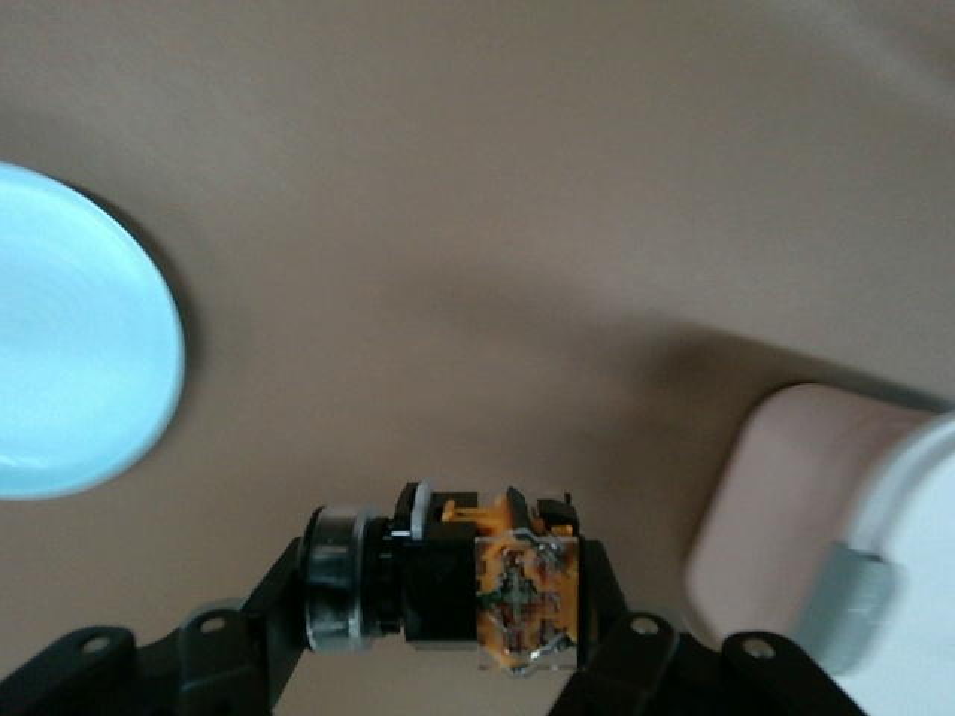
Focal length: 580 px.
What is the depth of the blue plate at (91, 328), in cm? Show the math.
True size ≈ 16.3 cm
Edges: (92, 203), (92, 485)
Apparent size = 485 - 203 = 282 px
Depth = focal length · true size / apparent size = 580 · 16.3 / 282 = 33.5 cm
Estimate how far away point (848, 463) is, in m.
0.311
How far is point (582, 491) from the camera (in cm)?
41.4
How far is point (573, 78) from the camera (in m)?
0.343
